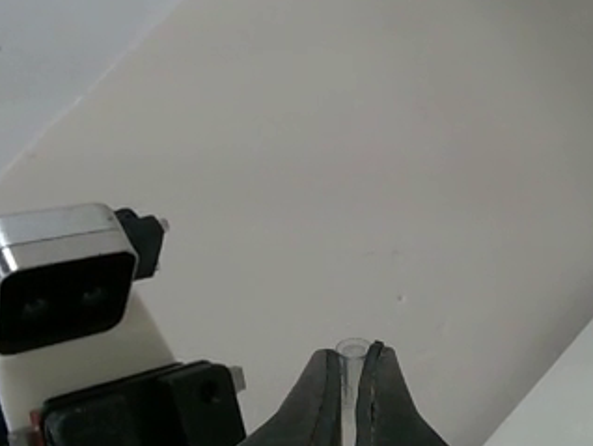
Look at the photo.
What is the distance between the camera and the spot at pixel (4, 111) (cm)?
75.5
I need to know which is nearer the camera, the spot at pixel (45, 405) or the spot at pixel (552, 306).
spot at pixel (45, 405)
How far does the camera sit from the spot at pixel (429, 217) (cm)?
80.5
